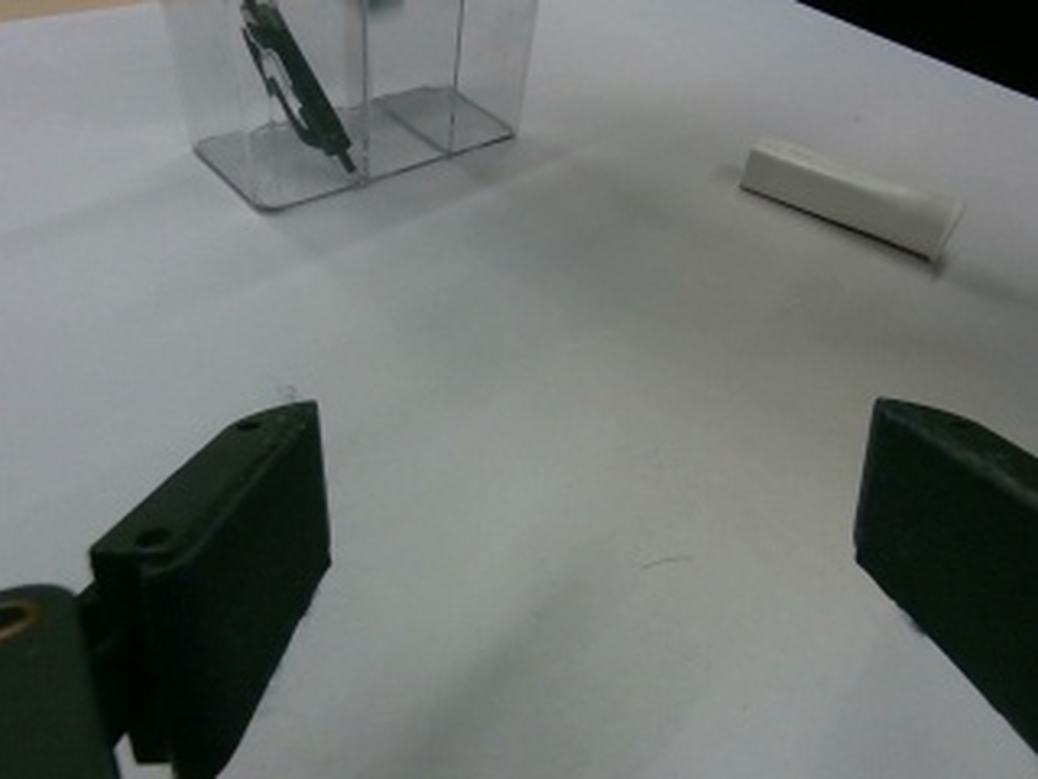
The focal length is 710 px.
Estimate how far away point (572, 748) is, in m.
0.144
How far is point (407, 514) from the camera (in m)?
0.176
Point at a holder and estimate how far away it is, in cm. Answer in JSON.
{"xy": [338, 115], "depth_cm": 24.5}
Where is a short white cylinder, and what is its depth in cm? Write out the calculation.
Location: (848, 193)
Edge pixels: (748, 163), (951, 234)
Span in the image = √((951 - 748)² + (234 - 163)²) = 215 px
Physical span ≈ 8.7 cm
Depth = focal length × physical span / span in the image = 710 × 8.7 / 215 = 28.7 cm
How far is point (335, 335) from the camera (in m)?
0.216
